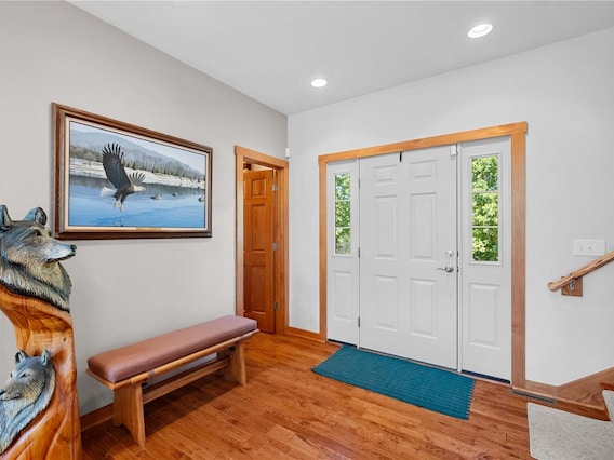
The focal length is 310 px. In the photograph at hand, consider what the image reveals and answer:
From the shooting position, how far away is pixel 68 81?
1888 mm

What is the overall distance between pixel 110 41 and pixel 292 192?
229cm

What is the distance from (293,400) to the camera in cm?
237

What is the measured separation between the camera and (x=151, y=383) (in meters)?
2.32

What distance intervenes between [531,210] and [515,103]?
0.90m

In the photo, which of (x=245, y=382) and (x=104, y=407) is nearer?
(x=104, y=407)

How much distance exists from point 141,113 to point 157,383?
6.81 feet

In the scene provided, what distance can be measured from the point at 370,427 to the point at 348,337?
141 cm

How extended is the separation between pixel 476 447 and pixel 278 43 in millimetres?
3066

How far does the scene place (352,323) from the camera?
11.3 ft

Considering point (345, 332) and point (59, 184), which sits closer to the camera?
point (59, 184)

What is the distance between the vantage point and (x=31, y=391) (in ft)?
4.13

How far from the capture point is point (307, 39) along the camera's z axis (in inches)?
92.3

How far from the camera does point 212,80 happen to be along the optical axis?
287 cm

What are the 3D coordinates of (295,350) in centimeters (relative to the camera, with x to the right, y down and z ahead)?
(-13, 133, 337)

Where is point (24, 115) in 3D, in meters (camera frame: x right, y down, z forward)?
(-1.64, -0.67, 1.70)

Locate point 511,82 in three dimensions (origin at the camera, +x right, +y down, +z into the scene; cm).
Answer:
(170, -123, 264)

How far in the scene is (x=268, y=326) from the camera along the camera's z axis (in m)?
3.93

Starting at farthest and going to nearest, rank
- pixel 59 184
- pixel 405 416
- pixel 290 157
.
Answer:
pixel 290 157 > pixel 405 416 > pixel 59 184

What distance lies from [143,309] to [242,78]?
225 centimetres

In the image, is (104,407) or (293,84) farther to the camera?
(293,84)

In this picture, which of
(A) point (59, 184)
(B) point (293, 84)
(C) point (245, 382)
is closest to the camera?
(A) point (59, 184)

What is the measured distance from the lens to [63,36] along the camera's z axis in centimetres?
186
